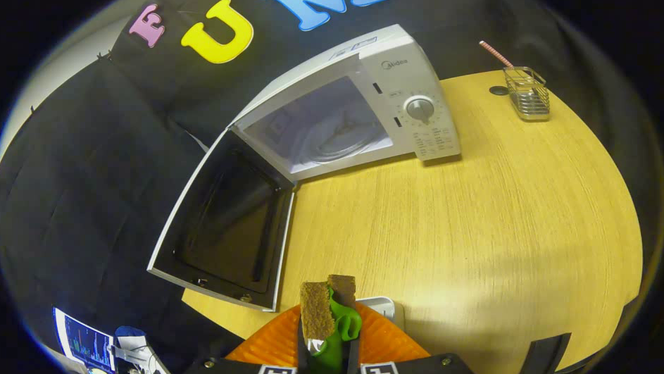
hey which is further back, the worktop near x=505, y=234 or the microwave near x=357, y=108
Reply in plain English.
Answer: Between the worktop near x=505, y=234 and the microwave near x=357, y=108, the one lying at greater depth is the microwave.
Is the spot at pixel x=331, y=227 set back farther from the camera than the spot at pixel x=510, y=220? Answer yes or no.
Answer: yes
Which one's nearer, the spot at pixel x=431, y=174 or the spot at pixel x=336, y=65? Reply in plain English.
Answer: For the spot at pixel x=431, y=174 versus the spot at pixel x=336, y=65, closer to the camera is the spot at pixel x=336, y=65.
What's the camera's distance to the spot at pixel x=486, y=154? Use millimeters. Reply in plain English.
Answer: From where the picture was taken, the spot at pixel x=486, y=154 is about 339 millimeters away.
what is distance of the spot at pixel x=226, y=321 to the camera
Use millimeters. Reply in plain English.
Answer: The spot at pixel x=226, y=321 lies at roughly 398 millimeters from the camera.
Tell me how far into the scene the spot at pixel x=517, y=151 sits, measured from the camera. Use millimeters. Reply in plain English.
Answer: The camera is separated from the spot at pixel x=517, y=151 by 303 millimeters.
